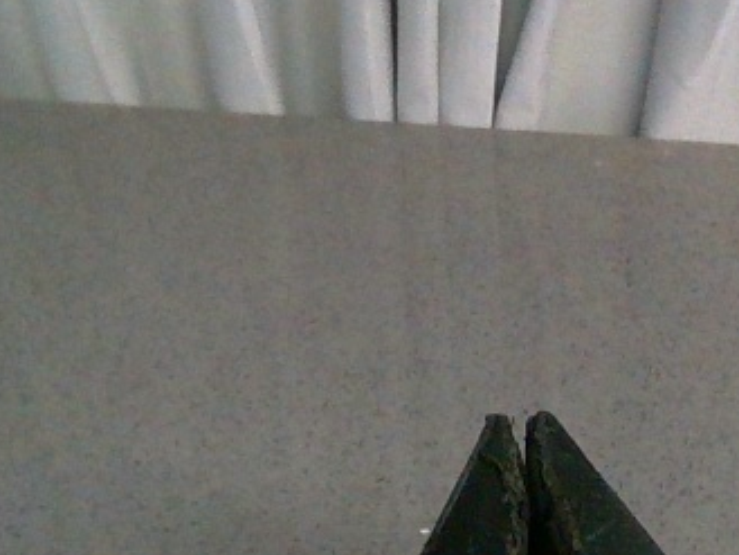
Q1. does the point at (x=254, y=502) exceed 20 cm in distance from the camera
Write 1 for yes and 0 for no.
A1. 1

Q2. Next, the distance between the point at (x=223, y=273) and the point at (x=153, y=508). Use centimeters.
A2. My estimate is 17.0 cm.

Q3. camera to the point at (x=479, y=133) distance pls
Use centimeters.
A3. It's 64.5 cm away.

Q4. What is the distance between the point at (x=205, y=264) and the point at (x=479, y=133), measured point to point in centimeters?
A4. About 22.8 cm.

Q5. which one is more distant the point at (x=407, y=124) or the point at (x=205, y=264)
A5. The point at (x=407, y=124) is more distant.

